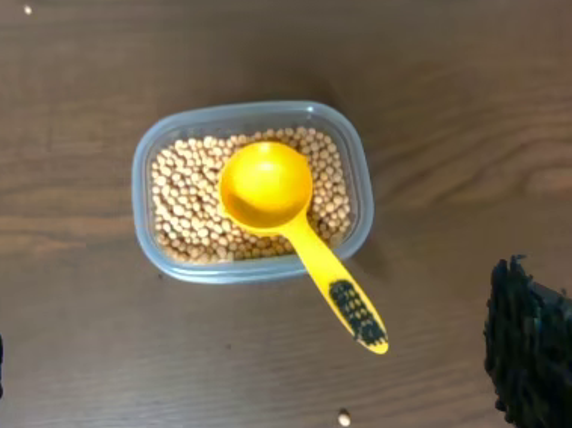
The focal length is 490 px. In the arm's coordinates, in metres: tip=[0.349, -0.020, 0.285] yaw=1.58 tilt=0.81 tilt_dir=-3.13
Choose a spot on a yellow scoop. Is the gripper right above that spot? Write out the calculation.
Yellow scoop: pixel (266, 175)
Going straight down, the gripper lands at: (228, 345)
Error right in the image ≈ 0.026 m
Error up in the image ≈ 0.112 m
Image right, in the arm's axes = (cos(yaw), sin(yaw)) = (cos(1.58), sin(1.58)) = (-0.009, 1.000)
Image up, in the arm's axes = (-sin(yaw), cos(yaw)) = (-1.000, -0.009)
Move = error right · image right + error up · image up = 0.026 · (-0.009, 1.000) + 0.112 · (-1.000, -0.009) = (-0.112, 0.025) m
New position = tip + move = (0.349, -0.020) + (-0.112, 0.025) = (0.237, 0.005) m
Length of the move = √((-0.112)² + 0.025²) = 0.115 m
Lined up (within 0.02 m)? 0.115 ≥ 0.02, so no
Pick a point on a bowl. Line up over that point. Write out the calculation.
Bowl: pixel (222, 121)
Going straight down, the gripper lands at: (228, 345)
Error right in the image ≈ -0.005 m
Error up in the image ≈ 0.150 m
Image right, in the arm's axes = (cos(yaw), sin(yaw)) = (cos(1.58), sin(1.58)) = (-0.009, 1.000)
Image up, in the arm's axes = (-sin(yaw), cos(yaw)) = (-1.000, -0.009)
Move = error right · image right + error up · image up = -0.005 · (-0.009, 1.000) + 0.150 · (-1.000, -0.009) = (-0.150, -0.006) m
New position = tip + move = (0.349, -0.020) + (-0.150, -0.006) = (0.199, -0.026) m
Length of the move = √((-0.150)² + (-0.006)²) = 0.150 m
Lined up before moving (within 0.02 m)? 0.150 ≥ 0.02, so no
